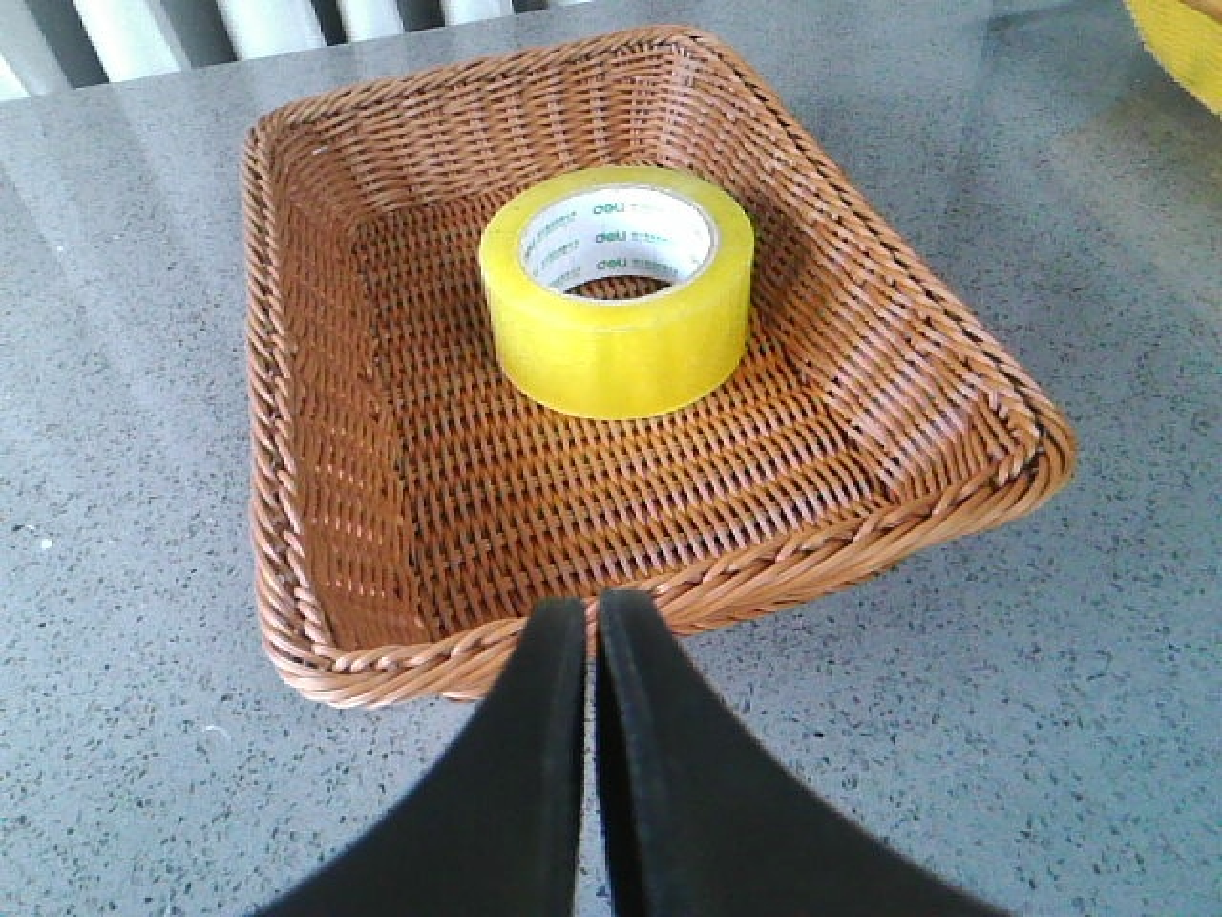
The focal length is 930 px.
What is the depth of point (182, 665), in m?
0.323
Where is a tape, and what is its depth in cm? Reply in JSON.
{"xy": [646, 354], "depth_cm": 34.7}
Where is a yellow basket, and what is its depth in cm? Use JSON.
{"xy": [1177, 42], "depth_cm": 49.5}
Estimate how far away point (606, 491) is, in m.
0.347
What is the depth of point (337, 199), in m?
0.471
